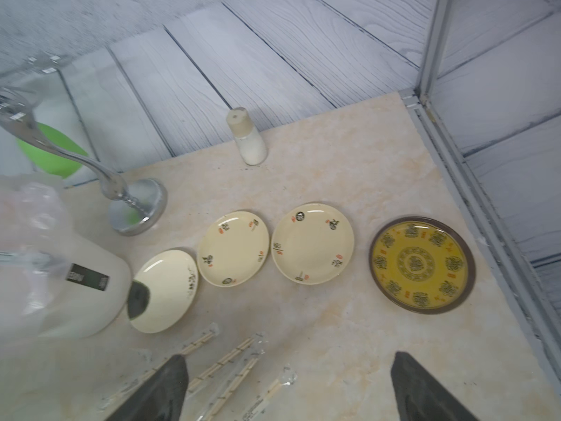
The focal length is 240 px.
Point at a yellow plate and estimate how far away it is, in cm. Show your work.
Location: (423, 265)
Opposite edges: (393, 301), (451, 228)
Span in pixels = √((451 − 393)² + (301 − 228)²) = 93 px
True span ≈ 14.5 cm
Depth = focal length × true span / span in pixels = 240 × 14.5 / 93 = 37.4 cm
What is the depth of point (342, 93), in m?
0.56
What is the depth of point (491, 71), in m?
0.40
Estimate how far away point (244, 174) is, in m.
0.55
